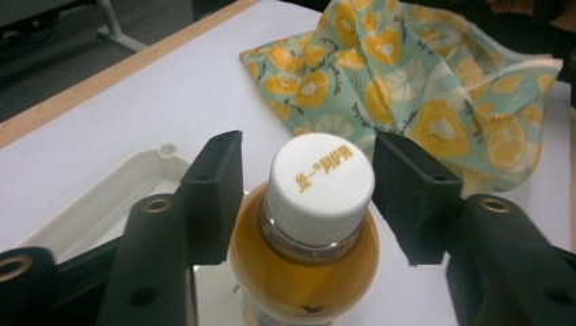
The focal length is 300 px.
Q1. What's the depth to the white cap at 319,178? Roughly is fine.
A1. Around 7 cm.

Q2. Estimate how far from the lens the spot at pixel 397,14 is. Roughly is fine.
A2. Depth: 28 cm.

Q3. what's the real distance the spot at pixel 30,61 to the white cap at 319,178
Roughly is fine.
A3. My estimate is 197 cm.

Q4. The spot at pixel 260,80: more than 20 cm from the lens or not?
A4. Yes.

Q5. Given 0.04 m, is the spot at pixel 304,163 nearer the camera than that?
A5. No.

